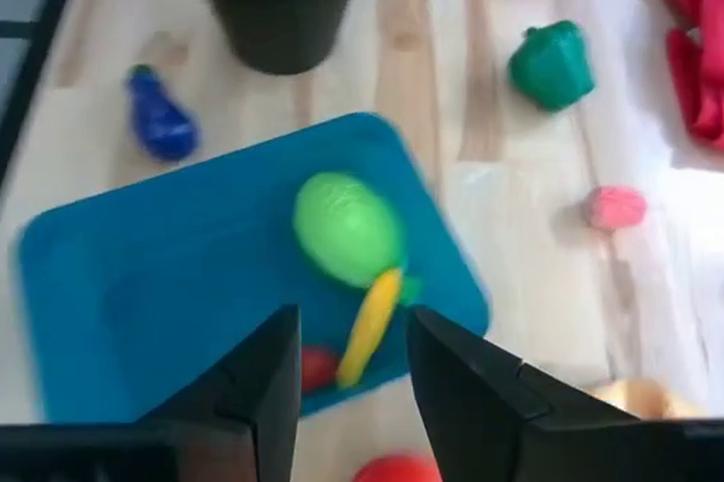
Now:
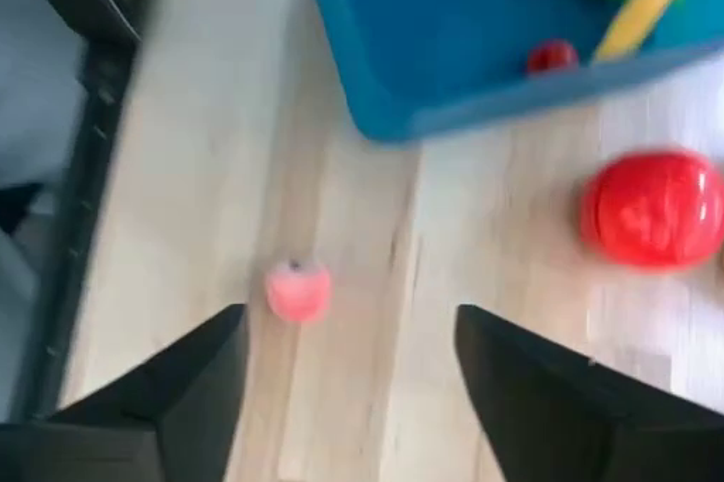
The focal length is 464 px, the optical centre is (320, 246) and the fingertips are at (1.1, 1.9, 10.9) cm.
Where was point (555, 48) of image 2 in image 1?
[307, 360]
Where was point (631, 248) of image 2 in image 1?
out of view
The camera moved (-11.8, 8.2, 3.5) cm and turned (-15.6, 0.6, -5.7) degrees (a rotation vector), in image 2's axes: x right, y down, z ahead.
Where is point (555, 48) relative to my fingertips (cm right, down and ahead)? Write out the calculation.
Same point in image 1: (307, 360)
Lens distortion: small
Without the rotation = (307, 360) rotated by (15.6, -0.6, 5.7) degrees = (298, 230)
Parallax in x = 298 - 555 = -257 px
Pixels from centre = 298 - 320 = -22 px
Depth = (focal length * move right - pixels from centre * move ahead) / parallax = (464 * (-11.8) - (-22) * 3.5) / (-257) = (-5475.2 - (-77)) / (-257) = -5398.2 / (-257) = 21.0 cm
Right of the camera ≈ 10.8 cm
Down from the camera ≈ -9.1 cm
From the fingertips = (right, down, depth) - fingertips = (10.8, -9.1, 21.0) - (1.1, 1.9, 10.9) = (9.7, -11.0, 10.1) cm
Between the fingers? no
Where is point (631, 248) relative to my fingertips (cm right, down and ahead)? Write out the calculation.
Same point in image 1: out of view, so can't triangulate
Estimated depth ≈ 19.4 cm
Right of the camera ≈ 13.2 cm
Down from the camera ≈ 0.1 cm
From the fingertips = (right, down, depth) - fingertips = (13.2, 0.1, 19.4) - (1.1, 1.9, 10.9) = (12.1, -1.8, 8.5) cm
Between the fingers? no
